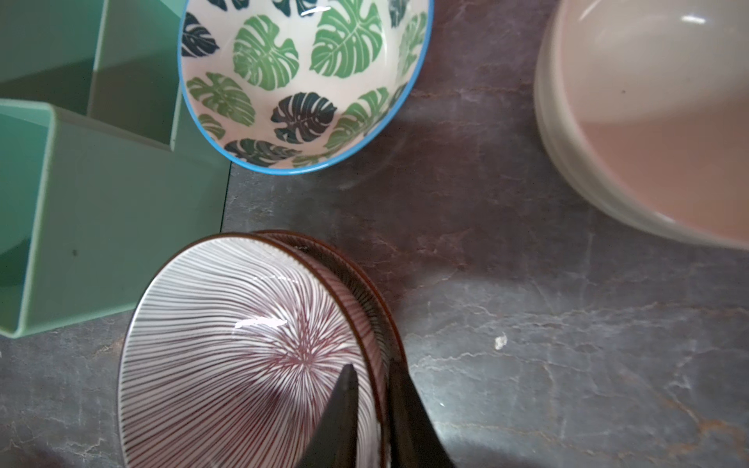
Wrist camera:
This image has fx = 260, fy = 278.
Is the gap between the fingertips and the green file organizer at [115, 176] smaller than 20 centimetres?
yes
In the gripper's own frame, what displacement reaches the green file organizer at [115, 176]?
left: 11.5 centimetres, then up: 5.5 centimetres, then forward: 5.2 centimetres
